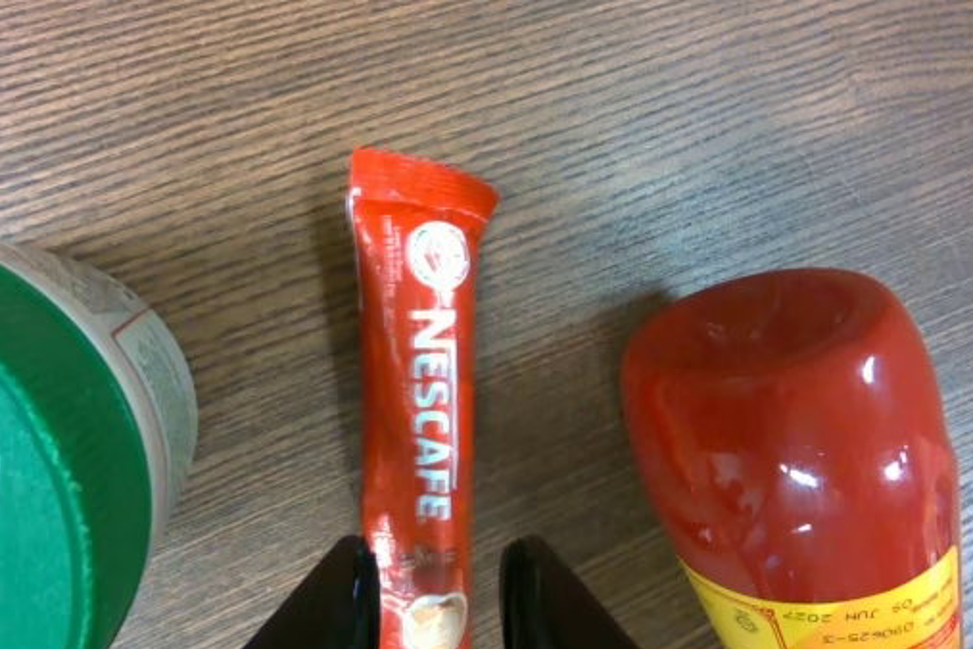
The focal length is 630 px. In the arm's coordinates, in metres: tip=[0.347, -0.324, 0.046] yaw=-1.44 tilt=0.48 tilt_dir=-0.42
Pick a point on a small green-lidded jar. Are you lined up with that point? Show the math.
Small green-lidded jar: pixel (16, 406)
Going straight down, the gripper lands at: (391, 489)
Gap right in the image ≈ -0.046 m
Gap up in the image ≈ 0.030 m
Image right, in the arm's axes = (cos(yaw), sin(yaw)) = (cos(-1.44), sin(-1.44)) = (0.130, -0.991)
Image up, in the arm's axes = (-sin(yaw), cos(yaw)) = (0.991, 0.130)
Move = gap right × image right + gap up × image up = -0.046 × (0.130, -0.991) + 0.030 × (0.991, 0.130) = (0.024, 0.049) m
New position = tip + move = (0.347, -0.324) + (0.024, 0.049) = (0.371, -0.275) m
Length of the move = √(0.024² + 0.049²) = 0.055 m
Lined up (within 0.02 m)? 0.055 ≥ 0.02, so no
